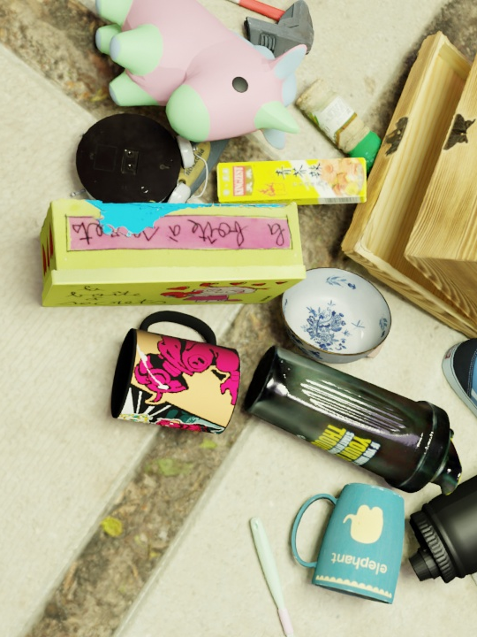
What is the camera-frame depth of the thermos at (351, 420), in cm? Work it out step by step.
Opposite edges: (249, 386), (461, 465)
Real size across the view ≈ 22.9 cm
Apparent size = √((461 - 249)² + (465 - 386)²) = 226 px
Focal length ≈ 810 px
Depth = focal length × real size / apparent size = 810 × 22.9 / 226 = 82.1 cm
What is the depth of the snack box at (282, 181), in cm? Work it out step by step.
Opposite edges: (217, 183), (366, 180)
Real size across the view ≈ 15.0 cm
Apparent size = √((366 - 217)² + (183 - 180)²) = 149 px
Depth = focal length × real size / apparent size = 810 × 15.0 / 149 = 81.5 cm
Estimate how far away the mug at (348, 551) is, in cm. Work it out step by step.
Opposite edges: (356, 482), (356, 596)
Real size across the view ≈ 11.3 cm
Apparent size = 596 - 482 = 114 px
Depth = focal length × real size / apparent size = 810 × 11.3 / 114 = 80.3 cm
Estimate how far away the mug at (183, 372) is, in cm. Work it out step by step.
Opposite edges: (115, 372), (240, 372)
Real size across the view ≈ 11.7 cm
Apparent size = 240 - 115 = 125 px
Depth = focal length × real size / apparent size = 810 × 11.7 / 125 = 75.8 cm
